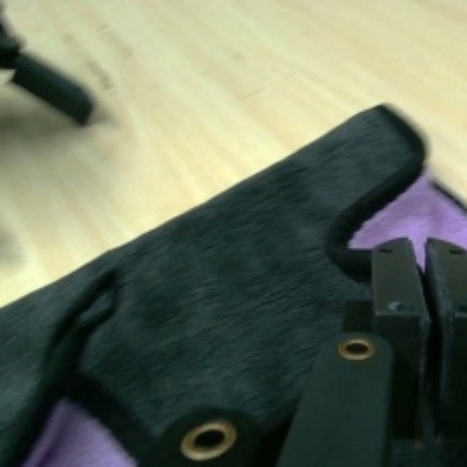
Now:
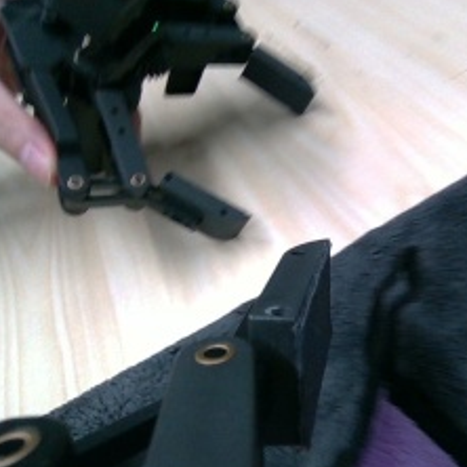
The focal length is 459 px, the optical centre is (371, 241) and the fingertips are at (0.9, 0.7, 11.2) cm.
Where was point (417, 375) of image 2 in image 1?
[115, 389]
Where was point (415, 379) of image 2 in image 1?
[113, 393]
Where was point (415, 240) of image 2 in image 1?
[145, 261]
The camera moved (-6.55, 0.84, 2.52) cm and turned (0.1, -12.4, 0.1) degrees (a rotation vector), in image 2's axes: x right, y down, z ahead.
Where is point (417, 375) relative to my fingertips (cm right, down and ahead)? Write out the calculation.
Match in image 1: (115, 389)
Lens distortion: small
With the camera's turn undone = (115, 389) rotated by (-0.1, 12.4, -0.1) degrees = (233, 377)
Disparity in x = 233 - 417 = -184 px
Pixels from centre = 233 - 371 = -138 px
Depth = (focal length · move right - pixels from centre · move ahead) / disparity = (459 · (-6.55) - (-138) · 2.52) / (-184) = (-3006.45 - (-347.76)) / (-184) = -2658.69 / (-184) = 14.4 cm
Right of the camera = (x - centre x) · depth / focal length = (417 - 371) · 14.4 / 459 = 1.4 cm
Down from the camera = (y - centre y) · depth / focal length = (375 - 241) · 14.4 / 459 = 4.2 cm
Offset = (right, down, depth) - fingertips = (1.4, 4.2, 14.4) - (0.9, 0.7, 11.2) = (0.5, 3.5, 3.2) cm
Between the fingers? no
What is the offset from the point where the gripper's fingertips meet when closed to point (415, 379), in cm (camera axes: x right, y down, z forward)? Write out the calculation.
Match in image 1: (113, 393)
Lens distortion: small
With the camera's turn undone = (113, 393) rotated by (-0.1, 12.4, -0.1) degrees = (231, 381)
Disparity in x = 231 - 415 = -184 px
Pixels from centre = 231 - 371 = -140 px
Depth = (focal length · move right - pixels from centre · move ahead) / disparity = (459 · (-6.55) - (-140) · 2.52) / (-184) = (-3006.45 - (-352.8)) / (-184) = -2653.65 / (-184) = 14.4 cm
Right of the camera = (x - centre x) · depth / focal length = (415 - 371) · 14.4 / 459 = 1.4 cm
Down from the camera = (y - centre y) · depth / focal length = (379 - 241) · 14.4 / 459 = 4.3 cm
Offset = (right, down, depth) - fingertips = (1.4, 4.3, 14.4) - (0.9, 0.7, 11.2) = (0.5, 3.6, 3.2) cm
Between the fingers? no
